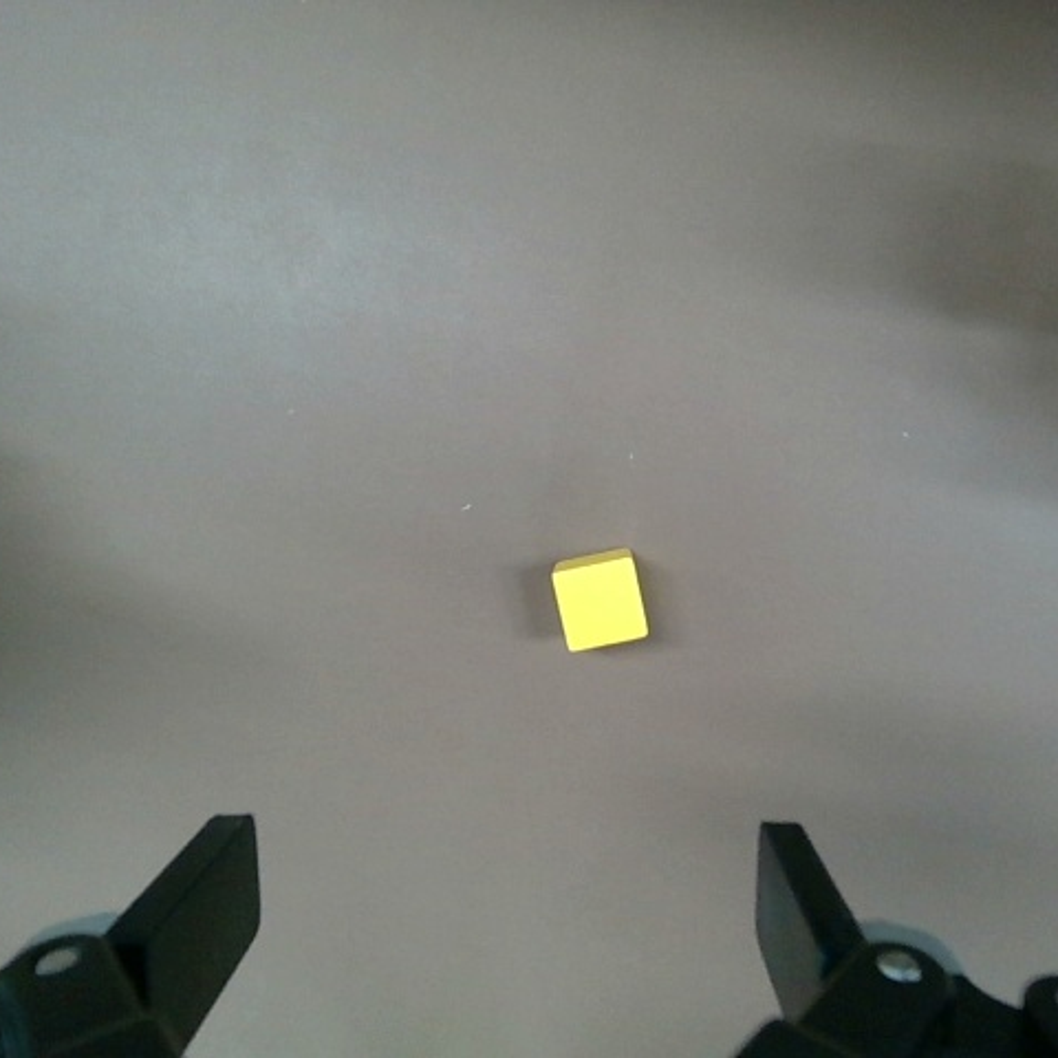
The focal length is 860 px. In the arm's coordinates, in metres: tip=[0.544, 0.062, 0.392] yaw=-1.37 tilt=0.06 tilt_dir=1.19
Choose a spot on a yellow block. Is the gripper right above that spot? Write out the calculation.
Yellow block: pixel (598, 585)
Where the gripper would land: (579, 584)
Error right in the picture: about 0.011 m
Error up in the picture: about 0.000 m
Picture right, in the arm's axes = (cos(yaw), sin(yaw)) = (cos(-1.37), sin(-1.37)) = (0.199, -0.980)
Picture up, in the arm's axes = (-sin(yaw), cos(yaw)) = (0.980, 0.199)
Move = error right * picture right + error up * picture up = 0.011 * (0.199, -0.980) + 0.000 * (0.980, 0.199) = (0.002, -0.011) m
Goal = tip + move = (0.544, 0.062) + (0.002, -0.011) = (0.546, 0.051) m
Length of the move = sqrt(0.002^2 + (-0.011)^2) = 0.011 m
Lined up (within 0.02 m)? 0.011 < 0.02, so yes
